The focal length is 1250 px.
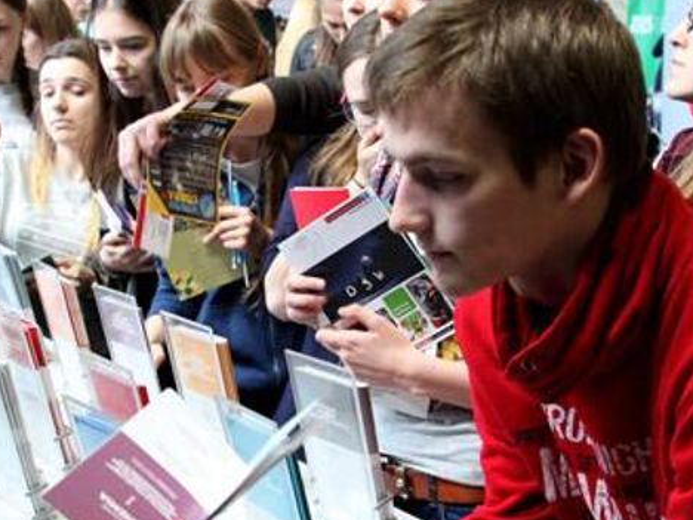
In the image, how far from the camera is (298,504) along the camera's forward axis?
1.39 meters

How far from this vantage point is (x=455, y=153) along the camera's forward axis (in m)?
1.08

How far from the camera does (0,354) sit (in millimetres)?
1972

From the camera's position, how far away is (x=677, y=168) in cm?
230

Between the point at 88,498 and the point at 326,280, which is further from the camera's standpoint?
the point at 326,280

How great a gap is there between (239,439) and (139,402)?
7.9 inches

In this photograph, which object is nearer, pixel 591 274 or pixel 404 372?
pixel 591 274

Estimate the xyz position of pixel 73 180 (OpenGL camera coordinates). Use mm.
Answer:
(-619, 182, -2800)

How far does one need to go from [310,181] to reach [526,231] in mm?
1121

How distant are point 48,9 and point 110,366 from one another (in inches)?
80.8

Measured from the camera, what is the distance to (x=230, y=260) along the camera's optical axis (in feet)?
7.33

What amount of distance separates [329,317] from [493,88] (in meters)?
0.82

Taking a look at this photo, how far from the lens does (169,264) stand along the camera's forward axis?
7.23 feet

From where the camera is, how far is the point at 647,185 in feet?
3.72

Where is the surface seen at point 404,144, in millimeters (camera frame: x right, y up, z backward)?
(49, 100, -1106)

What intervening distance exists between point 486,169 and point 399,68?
0.37 feet

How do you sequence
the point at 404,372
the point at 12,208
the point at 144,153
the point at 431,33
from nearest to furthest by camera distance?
1. the point at 431,33
2. the point at 404,372
3. the point at 144,153
4. the point at 12,208

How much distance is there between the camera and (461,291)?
115 centimetres

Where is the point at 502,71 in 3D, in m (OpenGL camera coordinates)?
(0.13, 0.15, -1.06)

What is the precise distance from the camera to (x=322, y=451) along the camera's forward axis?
1654 millimetres

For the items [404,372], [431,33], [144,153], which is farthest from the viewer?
[144,153]

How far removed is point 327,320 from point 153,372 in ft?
1.09

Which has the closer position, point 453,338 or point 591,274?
point 591,274
